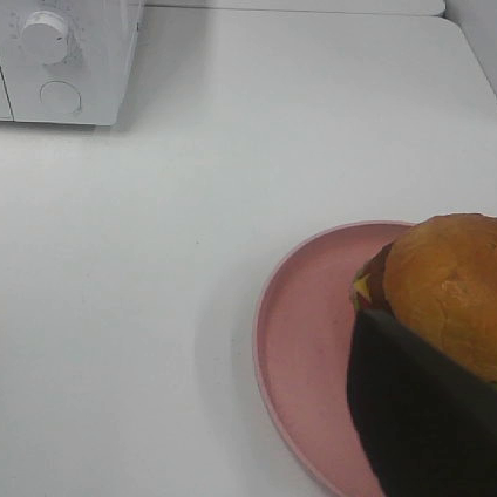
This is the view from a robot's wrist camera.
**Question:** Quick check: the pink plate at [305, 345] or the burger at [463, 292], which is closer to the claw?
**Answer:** the burger

